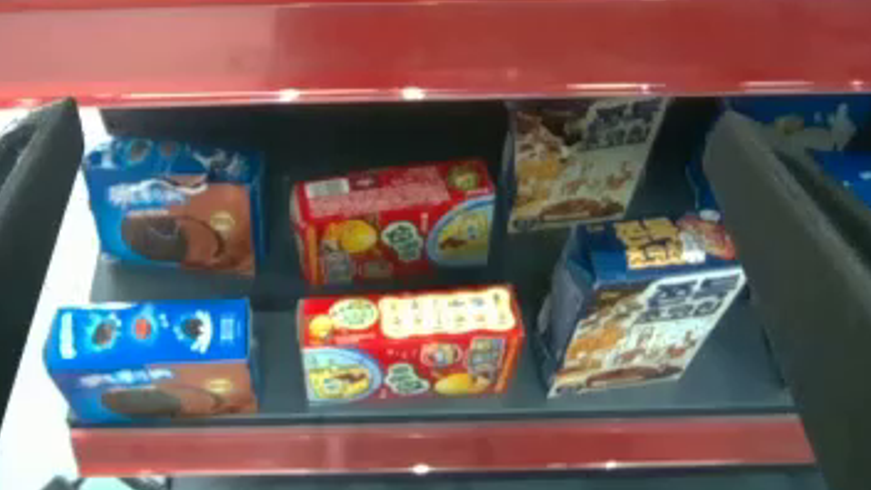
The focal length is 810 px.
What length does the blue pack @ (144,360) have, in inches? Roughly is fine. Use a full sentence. Taking its longest dimension, the blue pack @ (144,360) measures about 5 in.
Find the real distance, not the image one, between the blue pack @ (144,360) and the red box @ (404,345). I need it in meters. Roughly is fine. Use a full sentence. Measured point to point, the blue pack @ (144,360) and the red box @ (404,345) are 0.18 m apart.
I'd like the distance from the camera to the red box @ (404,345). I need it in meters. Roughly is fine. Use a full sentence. Seen from the camera, the red box @ (404,345) lies at a depth of 0.55 m.
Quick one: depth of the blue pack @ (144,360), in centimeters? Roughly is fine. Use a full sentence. From the lens, the blue pack @ (144,360) is about 54 cm away.
